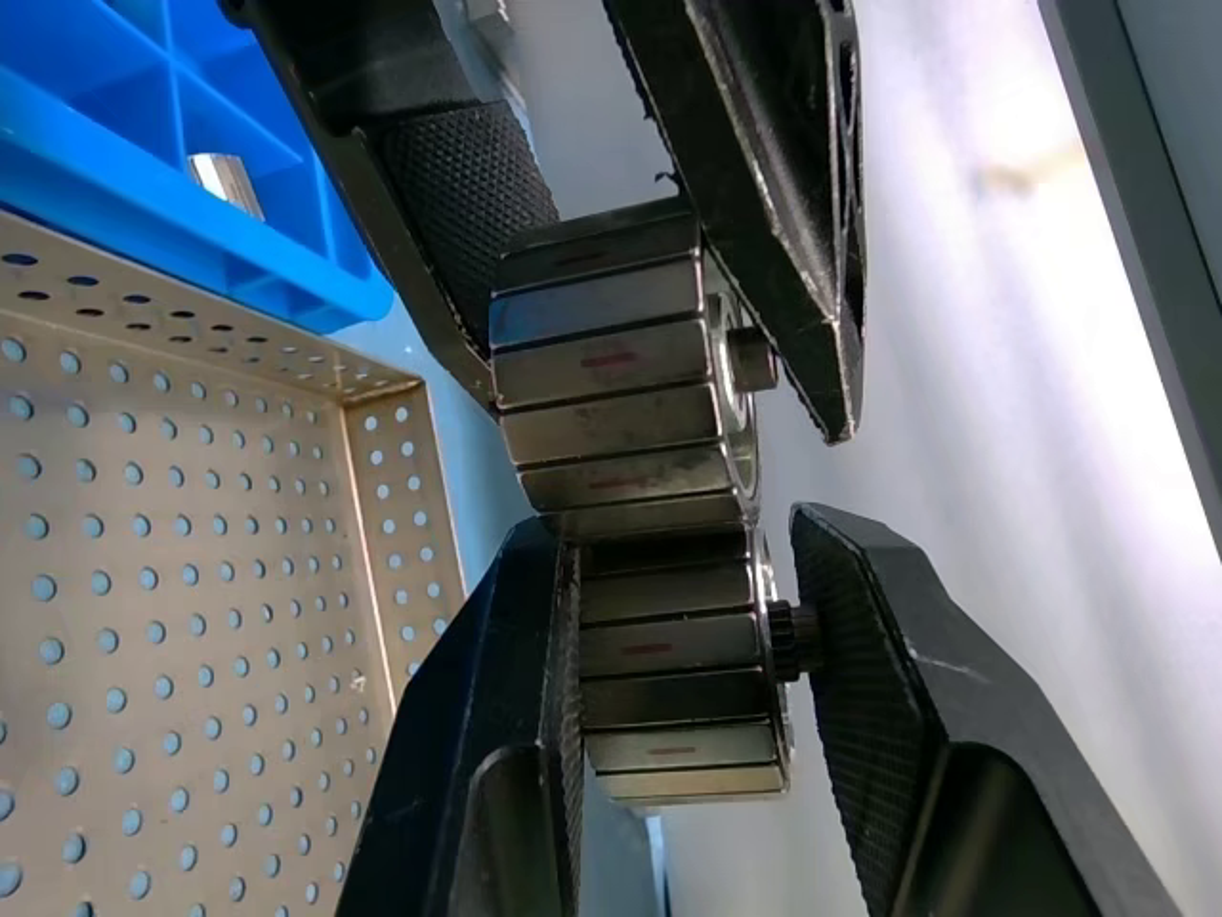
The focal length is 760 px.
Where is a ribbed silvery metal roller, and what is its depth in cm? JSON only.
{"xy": [631, 363], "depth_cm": 7.5}
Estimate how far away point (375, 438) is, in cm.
31.4
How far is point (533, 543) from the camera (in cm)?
8.6
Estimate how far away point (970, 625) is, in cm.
7.0
